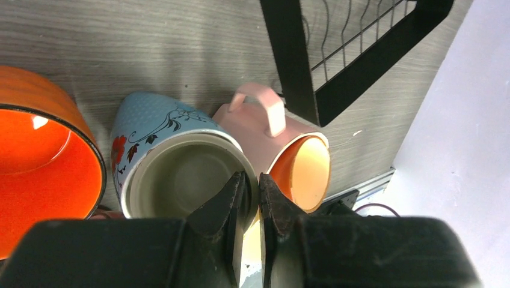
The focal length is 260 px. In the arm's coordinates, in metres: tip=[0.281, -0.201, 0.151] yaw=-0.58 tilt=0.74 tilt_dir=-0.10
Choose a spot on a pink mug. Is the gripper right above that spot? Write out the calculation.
Pink mug: pixel (285, 147)
Going straight down, the gripper lands at: (232, 162)
Gap right in the picture ≈ 0.050 m
Gap up in the picture ≈ -0.011 m, after correcting for the viewing angle (in raw pixels, the point is above the landing spot)
Picture right, in the arm's axes = (cos(yaw), sin(yaw)) = (cos(-0.58), sin(-0.58)) = (0.836, -0.548)
Picture up, in the arm's axes = (-sin(yaw), cos(yaw)) = (0.548, 0.836)
Move = gap right · picture right + gap up · picture up = 0.050 · (0.836, -0.548) + (-0.011) · (0.548, 0.836) = (0.036, -0.037) m
Goal = tip + move = (0.281, -0.201) + (0.036, -0.037) = (0.317, -0.238) m
Length of the move = √(0.036² + (-0.037)²) = 0.052 m
Lined up (within 0.02 m)? 0.052 ≥ 0.02, so no
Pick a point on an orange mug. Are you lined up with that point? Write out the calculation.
Orange mug: pixel (52, 163)
Going straight down, the gripper lands at: (232, 162)
Gap right in the picture ≈ -0.093 m
Gap up in the picture ≈ -0.019 m
Picture right, in the arm's axes = (cos(yaw), sin(yaw)) = (cos(-0.58), sin(-0.58)) = (0.836, -0.548)
Picture up, in the arm's axes = (-sin(yaw), cos(yaw)) = (0.548, 0.836)
Move = gap right · picture right + gap up · picture up = -0.093 · (0.836, -0.548) + (-0.019) · (0.548, 0.836) = (-0.088, 0.035) m
Goal = tip + move = (0.281, -0.201) + (-0.088, 0.035) = (0.193, -0.166) m
Length of the move = √((-0.088)² + 0.035²) = 0.095 m
Lined up (within 0.02 m)? 0.095 ≥ 0.02, so no
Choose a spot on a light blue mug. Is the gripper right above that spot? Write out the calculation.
Light blue mug: pixel (177, 157)
Going straight down, the gripper lands at: (232, 162)
Gap right in the picture ≈ -0.028 m
Gap up in the picture ≈ 0.006 m
Picture right, in the arm's axes = (cos(yaw), sin(yaw)) = (cos(-0.58), sin(-0.58)) = (0.836, -0.548)
Picture up, in the arm's axes = (-sin(yaw), cos(yaw)) = (0.548, 0.836)
Move = gap right · picture right + gap up · picture up = -0.028 · (0.836, -0.548) + 0.006 · (0.548, 0.836) = (-0.020, 0.020) m
Goal = tip + move = (0.281, -0.201) + (-0.020, 0.020) = (0.261, -0.181) m
Length of the move = √((-0.020)² + 0.020²) = 0.028 m
Lined up (within 0.02 m)? 0.028 ≥ 0.02, so no
